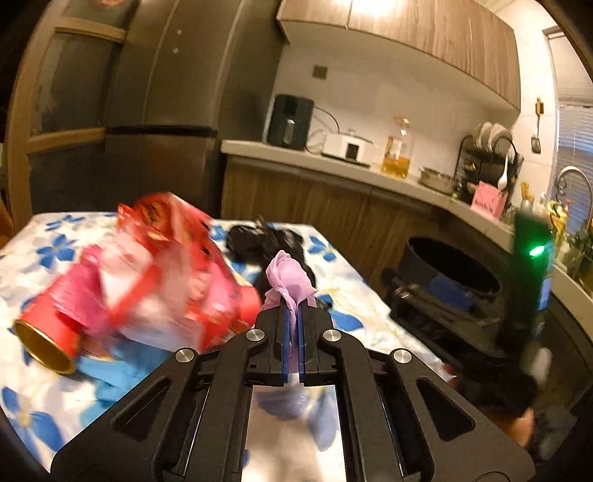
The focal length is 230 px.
Estimate the camera's range to the purple glove at (x=288, y=280). [cm] Number only. -> 13.3
Which is farther out, pixel (x=175, y=204) or the flowered tablecloth at (x=356, y=282)? -> flowered tablecloth at (x=356, y=282)
depth of pixel (x=157, y=88)
[cm] Number only. -> 66.1
Between pixel (x=321, y=253) and pixel (x=268, y=67), which is further from where the shot was taken? -> pixel (x=268, y=67)
Can you tell how far pixel (x=275, y=71) is from the camera? [cm] Number only. -> 113.3
I'd like the distance from the camera to pixel (x=260, y=135). [cm] Number only. -> 126.6
If I drew a straight line from the flowered tablecloth at (x=356, y=282) to the purple glove at (x=288, y=280), how long would it be? [cm] Number only. -> 27.3
